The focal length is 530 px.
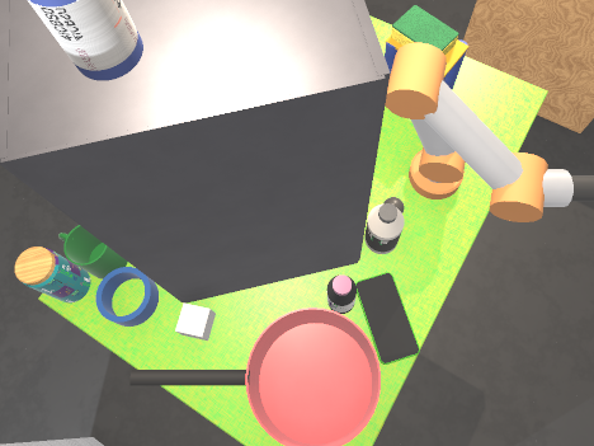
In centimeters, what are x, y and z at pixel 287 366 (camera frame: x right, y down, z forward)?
(-1.5, 24.0, 92.1)

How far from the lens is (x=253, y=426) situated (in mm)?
898

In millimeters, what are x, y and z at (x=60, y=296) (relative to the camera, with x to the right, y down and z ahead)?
(-407, 125, 932)

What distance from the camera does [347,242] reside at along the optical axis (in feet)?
2.753

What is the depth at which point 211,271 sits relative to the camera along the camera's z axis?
825 mm

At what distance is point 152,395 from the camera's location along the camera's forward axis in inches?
64.41

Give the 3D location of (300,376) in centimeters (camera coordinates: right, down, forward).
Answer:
(0.6, 25.5, 91.4)

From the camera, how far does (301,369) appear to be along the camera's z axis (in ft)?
3.012

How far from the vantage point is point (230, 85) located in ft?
1.435

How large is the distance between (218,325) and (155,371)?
0.172 metres

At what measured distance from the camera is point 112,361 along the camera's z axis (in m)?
1.677

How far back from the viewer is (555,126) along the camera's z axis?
1843 mm

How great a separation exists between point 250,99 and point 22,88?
0.200 metres

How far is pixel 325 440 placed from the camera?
88.0 cm

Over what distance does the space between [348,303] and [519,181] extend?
0.323m
